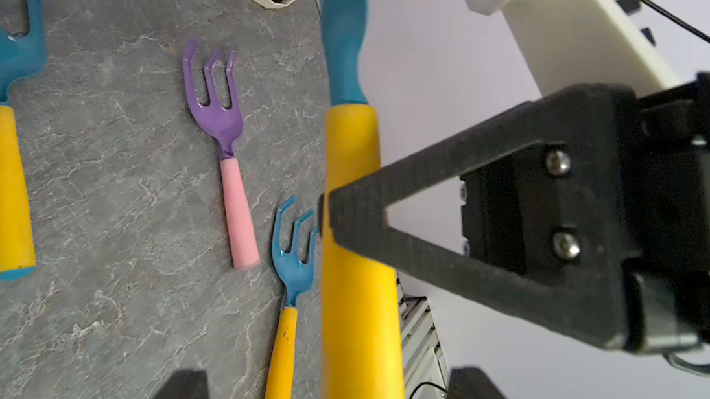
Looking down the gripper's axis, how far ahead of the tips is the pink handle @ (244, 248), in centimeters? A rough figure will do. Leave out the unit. 26
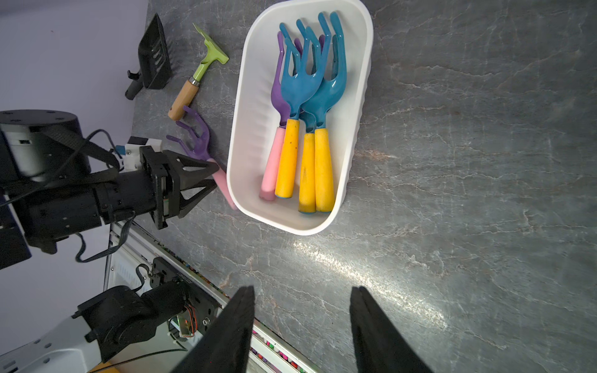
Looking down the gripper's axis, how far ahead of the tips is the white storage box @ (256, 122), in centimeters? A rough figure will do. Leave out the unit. 25
